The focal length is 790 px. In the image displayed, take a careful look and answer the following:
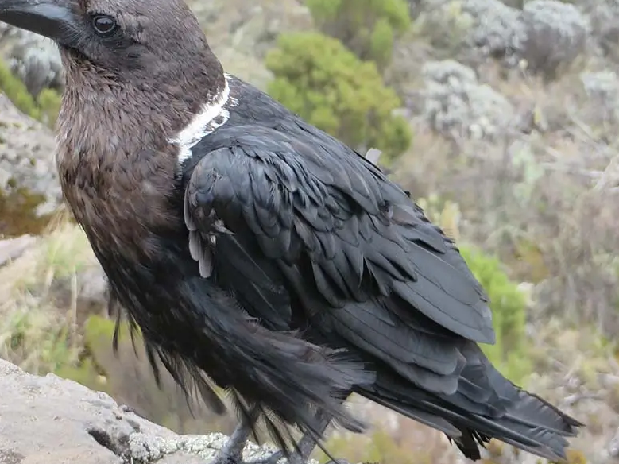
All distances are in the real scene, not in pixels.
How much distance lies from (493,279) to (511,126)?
12.4 ft

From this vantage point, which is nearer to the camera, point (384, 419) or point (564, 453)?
point (564, 453)

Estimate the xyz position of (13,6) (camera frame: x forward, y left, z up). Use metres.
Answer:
(2.27, 0.86, 0.66)

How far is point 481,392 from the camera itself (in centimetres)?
253

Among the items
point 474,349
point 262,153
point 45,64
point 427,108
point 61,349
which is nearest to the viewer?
point 262,153

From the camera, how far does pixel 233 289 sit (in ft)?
7.34

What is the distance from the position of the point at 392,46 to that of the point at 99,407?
6456 millimetres

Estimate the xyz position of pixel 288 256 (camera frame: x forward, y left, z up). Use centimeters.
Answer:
(225, 6, -7)

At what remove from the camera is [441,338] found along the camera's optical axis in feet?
8.30

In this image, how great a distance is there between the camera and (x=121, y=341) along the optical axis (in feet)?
13.4

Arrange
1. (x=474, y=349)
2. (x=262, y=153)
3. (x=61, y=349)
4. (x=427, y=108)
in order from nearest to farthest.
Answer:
(x=262, y=153)
(x=474, y=349)
(x=61, y=349)
(x=427, y=108)

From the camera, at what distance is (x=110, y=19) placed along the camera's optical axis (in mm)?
2233

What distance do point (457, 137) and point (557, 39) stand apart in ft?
8.48

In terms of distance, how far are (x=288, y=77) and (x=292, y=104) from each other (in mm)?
443

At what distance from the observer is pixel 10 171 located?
15.0 ft

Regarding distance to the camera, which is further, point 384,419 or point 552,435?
point 384,419

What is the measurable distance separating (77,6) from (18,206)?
2616 mm

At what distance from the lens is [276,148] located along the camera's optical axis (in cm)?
228

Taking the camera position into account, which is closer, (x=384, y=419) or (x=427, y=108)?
(x=384, y=419)

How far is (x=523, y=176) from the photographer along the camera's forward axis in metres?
7.79

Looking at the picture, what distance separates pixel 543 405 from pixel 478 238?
4634mm

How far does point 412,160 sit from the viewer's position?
7658 millimetres

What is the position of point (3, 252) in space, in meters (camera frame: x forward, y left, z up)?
(4.34, 1.69, -0.11)
